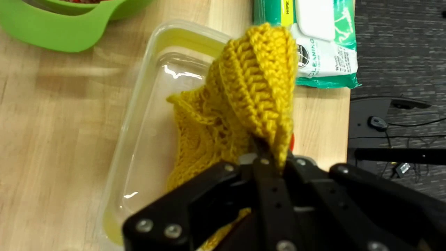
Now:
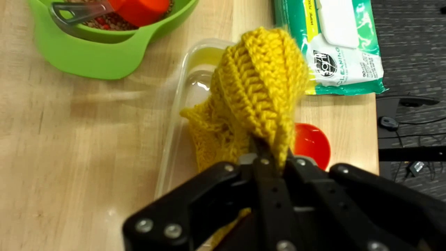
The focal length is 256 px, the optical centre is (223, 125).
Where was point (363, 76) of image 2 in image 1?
[336, 70]
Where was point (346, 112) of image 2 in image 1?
[319, 105]
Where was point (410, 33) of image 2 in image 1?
[410, 35]
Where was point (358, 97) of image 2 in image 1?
[332, 91]
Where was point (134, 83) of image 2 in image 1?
[103, 60]
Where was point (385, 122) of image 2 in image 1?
[374, 122]
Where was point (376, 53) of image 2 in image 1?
[352, 48]
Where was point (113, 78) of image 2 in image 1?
[72, 51]
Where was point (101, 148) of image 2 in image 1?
[64, 122]
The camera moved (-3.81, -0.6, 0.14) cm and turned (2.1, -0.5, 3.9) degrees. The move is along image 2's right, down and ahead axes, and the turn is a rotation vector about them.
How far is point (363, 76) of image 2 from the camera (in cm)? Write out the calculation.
In image 1: (336, 70)
Lens distortion: small
Without the rotation = (336, 70) rotated by (-2.1, 0.5, -3.9) degrees = (334, 72)
Shift in x = 334 − 363 = -29 px
Pixels from centre = 334 − 223 = 111 px
Depth = (focal length × move right − pixels from centre × move ahead) / shift = (256 × (-3.81) − 111 × 0.14) / (-29) = (-975.36 − 15.54) / (-29) = -990.9 / (-29) = 34.2 cm
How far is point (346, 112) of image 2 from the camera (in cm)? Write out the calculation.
In image 1: (319, 105)
Lens distortion: small
Without the rotation = (319, 105) rotated by (-2.1, 0.5, -3.9) degrees = (320, 108)
Shift in x = 320 − 346 = -26 px
Pixels from centre = 320 − 223 = 97 px
Depth = (focal length × move right − pixels from centre × move ahead) / shift = (256 × (-3.81) − 97 × 0.14) / (-26) = (-975.36 − 13.58) / (-26) = -988.94 / (-26) = 38.0 cm
